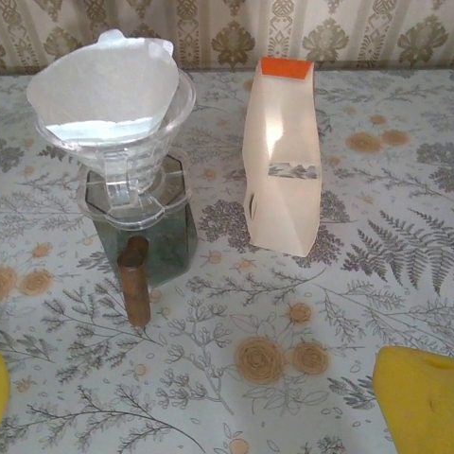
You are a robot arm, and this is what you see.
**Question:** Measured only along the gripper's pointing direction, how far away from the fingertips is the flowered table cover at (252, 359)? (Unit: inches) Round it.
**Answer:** 6 inches

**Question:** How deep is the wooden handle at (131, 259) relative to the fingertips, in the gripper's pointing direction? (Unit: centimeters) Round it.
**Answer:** 15 centimeters

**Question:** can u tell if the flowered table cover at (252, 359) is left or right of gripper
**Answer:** Right

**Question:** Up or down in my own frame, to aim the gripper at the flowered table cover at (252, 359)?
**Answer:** Down

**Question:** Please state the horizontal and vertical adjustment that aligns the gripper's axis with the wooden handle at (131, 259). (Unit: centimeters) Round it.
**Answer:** 4 centimeters to the left / 6 centimeters down

